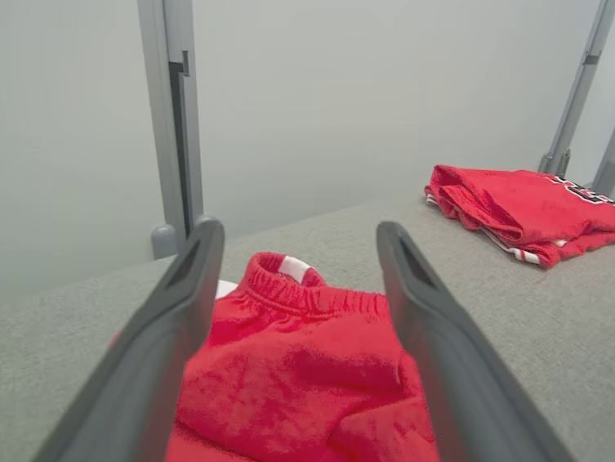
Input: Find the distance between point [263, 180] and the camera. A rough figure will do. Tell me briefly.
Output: 27in from the camera.
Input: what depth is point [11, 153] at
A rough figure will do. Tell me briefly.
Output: 19in or so.
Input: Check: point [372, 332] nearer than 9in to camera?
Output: yes
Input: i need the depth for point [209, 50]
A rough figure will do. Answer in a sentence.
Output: It's roughly 22in from the lens.
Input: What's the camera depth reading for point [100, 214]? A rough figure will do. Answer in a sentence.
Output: Point [100, 214] sits about 23in away.
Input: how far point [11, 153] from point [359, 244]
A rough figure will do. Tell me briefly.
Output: 17in or so.
